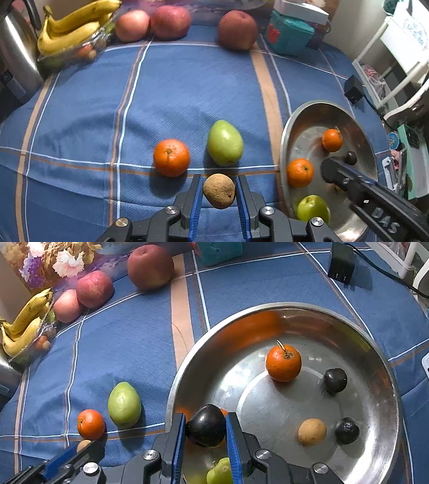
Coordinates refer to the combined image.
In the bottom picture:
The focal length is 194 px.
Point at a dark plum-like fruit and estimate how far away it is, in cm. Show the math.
Position in the image: (206, 429)
Edge pixels: (194, 443), (221, 411)
Apparent size = √((221 − 194)² + (443 − 411)²) = 42 px
Physical size ≈ 2.6 cm
Depth = focal length × physical size / apparent size = 194 × 2.6 / 42 = 12.0 cm
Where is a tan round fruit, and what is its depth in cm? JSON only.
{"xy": [312, 432], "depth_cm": 14.1}
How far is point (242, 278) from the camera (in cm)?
25.7
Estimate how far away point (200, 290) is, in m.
0.264
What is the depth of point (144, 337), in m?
0.253
